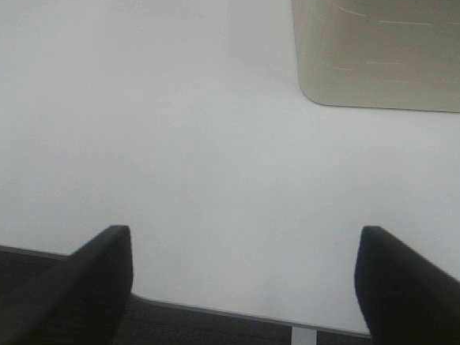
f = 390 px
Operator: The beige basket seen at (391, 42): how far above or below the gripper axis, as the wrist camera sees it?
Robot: up: 0.035 m
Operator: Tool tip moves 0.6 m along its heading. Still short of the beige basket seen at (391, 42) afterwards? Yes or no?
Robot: no
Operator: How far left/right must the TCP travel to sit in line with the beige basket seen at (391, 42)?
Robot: right: 0.142 m
